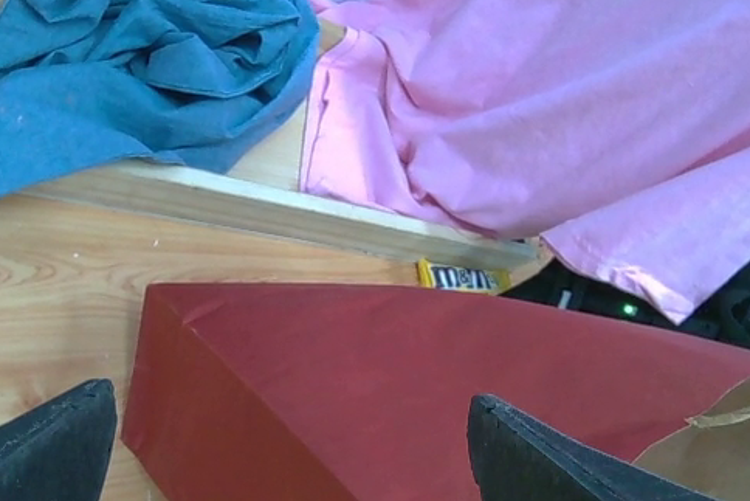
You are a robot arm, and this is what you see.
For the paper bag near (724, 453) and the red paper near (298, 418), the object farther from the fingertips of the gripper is the paper bag.
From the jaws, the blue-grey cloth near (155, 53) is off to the left as seen in the photo.
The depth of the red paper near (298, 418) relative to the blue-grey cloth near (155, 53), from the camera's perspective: closer.
